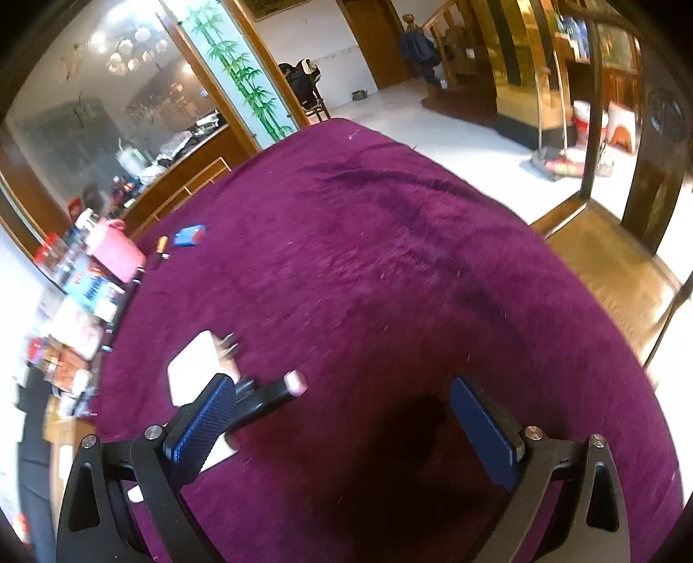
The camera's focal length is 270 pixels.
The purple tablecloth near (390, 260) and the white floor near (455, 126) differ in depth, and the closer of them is the purple tablecloth.
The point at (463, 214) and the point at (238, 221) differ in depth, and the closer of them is the point at (463, 214).
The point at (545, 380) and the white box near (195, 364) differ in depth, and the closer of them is the point at (545, 380).
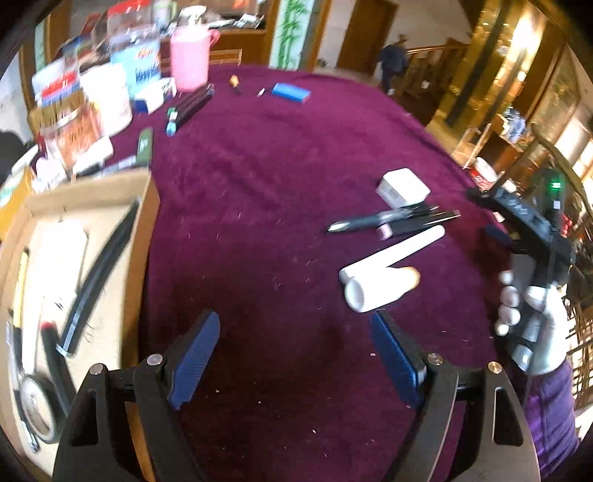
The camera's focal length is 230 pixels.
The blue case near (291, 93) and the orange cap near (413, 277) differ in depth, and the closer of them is the orange cap.
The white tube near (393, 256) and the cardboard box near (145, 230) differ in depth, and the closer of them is the cardboard box.
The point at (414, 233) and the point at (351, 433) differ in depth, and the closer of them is the point at (351, 433).
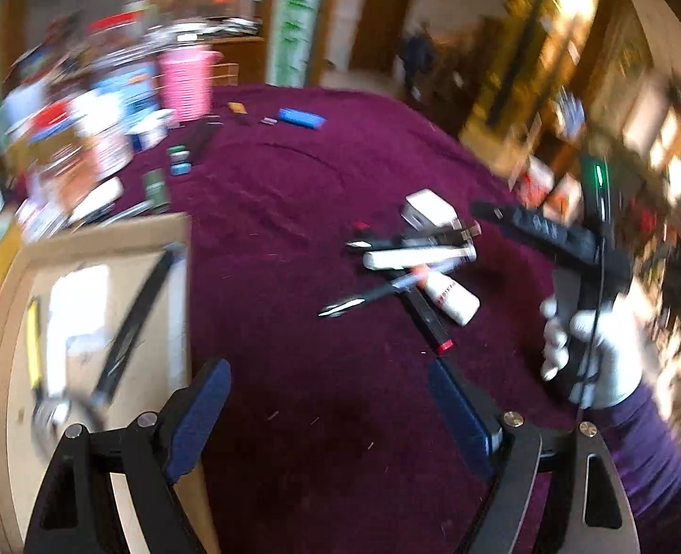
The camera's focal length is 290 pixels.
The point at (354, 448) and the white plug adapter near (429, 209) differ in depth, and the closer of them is the point at (354, 448).
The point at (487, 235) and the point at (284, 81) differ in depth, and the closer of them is the point at (487, 235).
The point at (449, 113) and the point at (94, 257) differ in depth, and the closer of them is the point at (94, 257).
